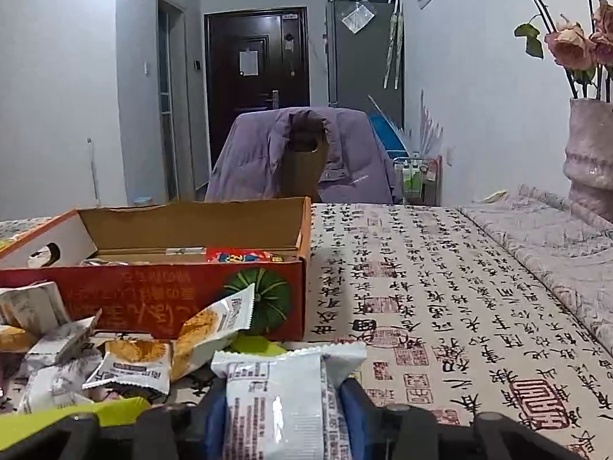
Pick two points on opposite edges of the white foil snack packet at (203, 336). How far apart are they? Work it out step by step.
Actual span ≈ 7.2 cm
Edges: (173, 358), (254, 301)
Apparent span = √((254 - 173)² + (358 - 301)²) = 99 px
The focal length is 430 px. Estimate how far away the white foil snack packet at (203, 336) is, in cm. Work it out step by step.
Depth = focal length × actual span / apparent span = 430 × 7.2 / 99 = 31.3 cm
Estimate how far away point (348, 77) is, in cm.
287.3
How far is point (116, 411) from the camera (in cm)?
20.8
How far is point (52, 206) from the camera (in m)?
2.89
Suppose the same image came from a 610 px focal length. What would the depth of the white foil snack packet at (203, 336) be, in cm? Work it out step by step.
Depth = focal length × actual span / apparent span = 610 × 7.2 / 99 = 44.4 cm
